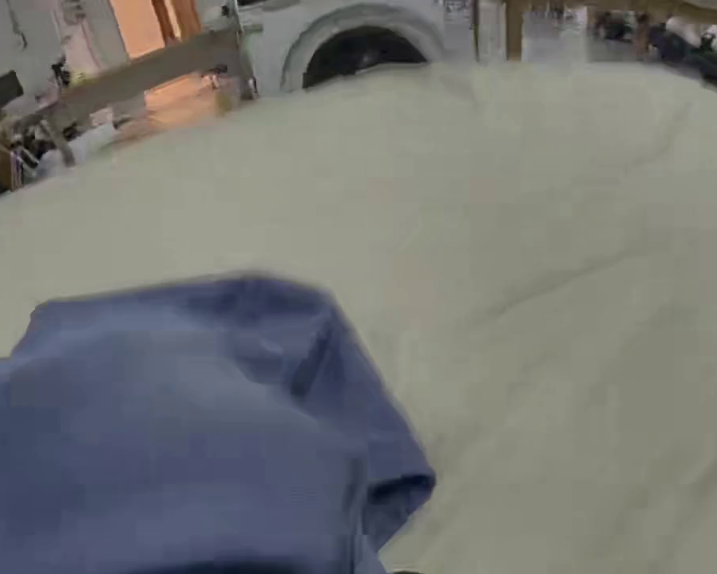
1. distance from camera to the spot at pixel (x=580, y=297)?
Approximately 8.7 inches
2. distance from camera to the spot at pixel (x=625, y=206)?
Approximately 11.4 inches
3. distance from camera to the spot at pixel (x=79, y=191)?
Approximately 24.6 inches
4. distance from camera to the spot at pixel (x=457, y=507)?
Approximately 5.7 inches
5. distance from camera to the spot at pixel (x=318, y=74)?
Approximately 46.1 inches
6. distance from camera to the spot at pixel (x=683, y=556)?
Approximately 4.4 inches
